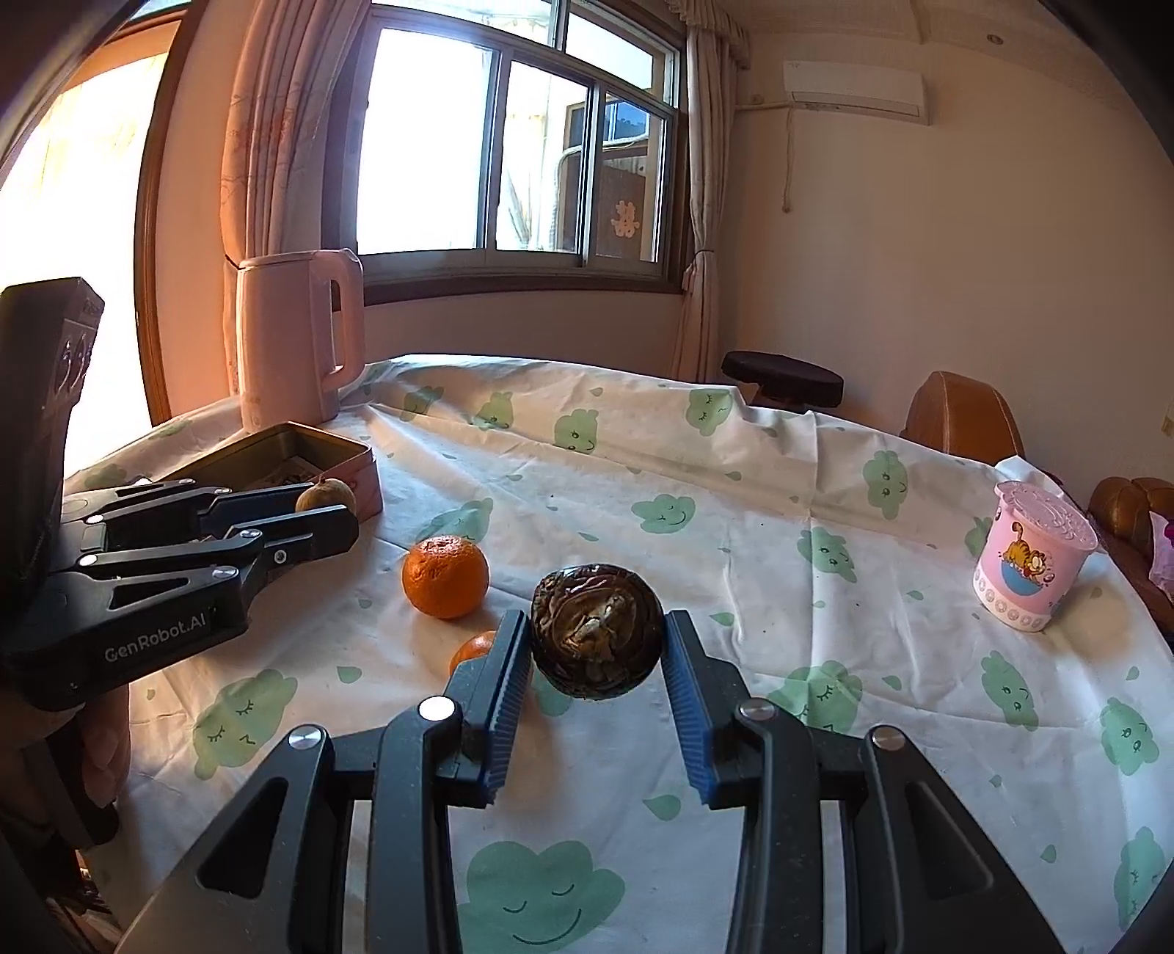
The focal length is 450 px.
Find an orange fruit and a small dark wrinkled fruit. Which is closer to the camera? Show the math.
Orange fruit: pixel (446, 571), depth ≈ 20.8 cm
Small dark wrinkled fruit: pixel (596, 621), depth ≈ 10.6 cm
Depths: 10.6 < 20.8
Closer: small dark wrinkled fruit
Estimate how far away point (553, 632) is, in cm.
10.9
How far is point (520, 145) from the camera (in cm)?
129.2
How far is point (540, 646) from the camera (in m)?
0.110
